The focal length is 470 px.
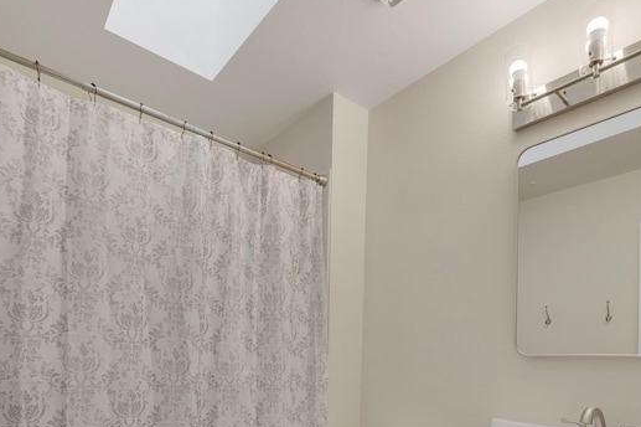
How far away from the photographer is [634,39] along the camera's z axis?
1583mm

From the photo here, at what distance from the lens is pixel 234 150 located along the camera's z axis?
2079 millimetres

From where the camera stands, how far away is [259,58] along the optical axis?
227 cm

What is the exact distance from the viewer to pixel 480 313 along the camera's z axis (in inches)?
73.6

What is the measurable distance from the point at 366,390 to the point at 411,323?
1.46 ft

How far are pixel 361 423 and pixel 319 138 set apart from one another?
1.47 m

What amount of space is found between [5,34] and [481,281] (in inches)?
87.0

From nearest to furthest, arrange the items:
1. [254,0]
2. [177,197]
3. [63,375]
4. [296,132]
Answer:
1. [63,375]
2. [177,197]
3. [254,0]
4. [296,132]

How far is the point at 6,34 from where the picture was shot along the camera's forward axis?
6.65ft

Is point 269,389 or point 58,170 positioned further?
point 269,389

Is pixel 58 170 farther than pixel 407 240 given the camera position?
No

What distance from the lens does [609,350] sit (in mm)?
1476

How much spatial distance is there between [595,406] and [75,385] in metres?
1.63

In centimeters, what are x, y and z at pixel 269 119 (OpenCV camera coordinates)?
(-29, -54, 276)

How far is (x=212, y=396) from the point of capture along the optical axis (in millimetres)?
1731

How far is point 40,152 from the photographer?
1.43 m

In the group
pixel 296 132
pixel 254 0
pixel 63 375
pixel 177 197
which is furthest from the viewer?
pixel 296 132

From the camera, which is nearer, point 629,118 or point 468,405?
point 629,118

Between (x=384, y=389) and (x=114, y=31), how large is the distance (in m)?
2.00

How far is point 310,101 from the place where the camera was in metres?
2.55

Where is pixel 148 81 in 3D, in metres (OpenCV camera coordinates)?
(-0.85, -0.65, 2.39)

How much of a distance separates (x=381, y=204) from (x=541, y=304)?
37.9 inches

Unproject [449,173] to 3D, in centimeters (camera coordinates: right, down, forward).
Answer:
(58, -18, 211)
